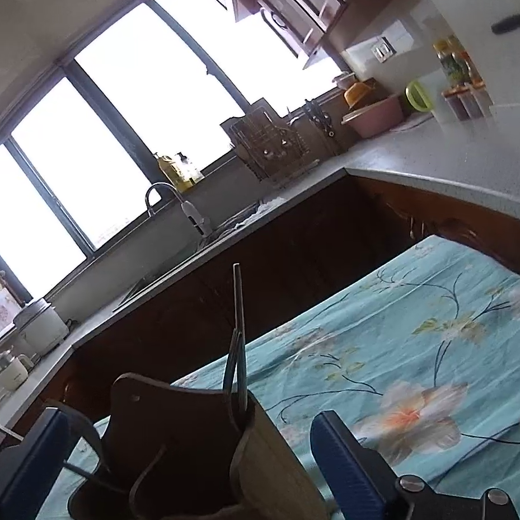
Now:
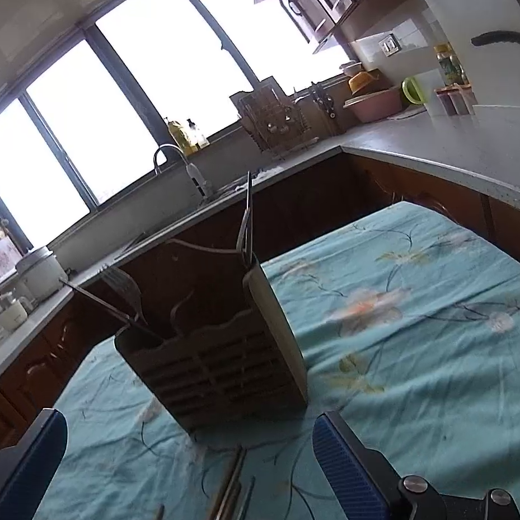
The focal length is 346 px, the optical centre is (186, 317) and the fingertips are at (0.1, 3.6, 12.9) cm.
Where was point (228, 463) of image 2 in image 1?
out of view
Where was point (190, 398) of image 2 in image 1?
out of view
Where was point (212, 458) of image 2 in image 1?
out of view
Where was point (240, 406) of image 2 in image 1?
out of view
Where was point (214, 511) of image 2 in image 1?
out of view
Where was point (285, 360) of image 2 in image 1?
out of view
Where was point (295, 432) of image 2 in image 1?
out of view
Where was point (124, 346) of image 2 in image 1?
[81, 510]
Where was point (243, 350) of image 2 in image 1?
out of view
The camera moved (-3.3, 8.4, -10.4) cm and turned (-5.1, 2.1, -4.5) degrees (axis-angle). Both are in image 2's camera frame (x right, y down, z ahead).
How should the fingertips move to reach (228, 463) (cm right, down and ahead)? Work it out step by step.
Same point in image 1: out of view, so can't triangulate
Estimated depth ≈ 28.3 cm
Right of the camera ≈ 3.7 cm
Down from the camera ≈ 12.8 cm
From the fingertips = (right, down, depth) - fingertips = (3.7, 12.8, 28.3) - (0.1, 3.6, 12.9) = (3.6, 9.2, 15.4) cm
Between the fingers? no
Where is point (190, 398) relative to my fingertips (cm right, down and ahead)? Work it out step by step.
Same point in image 1: out of view, so can't triangulate
Estimated depth ≈ 32.1 cm
Right of the camera ≈ 0.4 cm
Down from the camera ≈ 7.7 cm
From the fingertips = (right, down, depth) - fingertips = (0.4, 7.7, 32.1) - (0.1, 3.6, 12.9) = (0.3, 4.1, 19.2) cm
Between the fingers? no
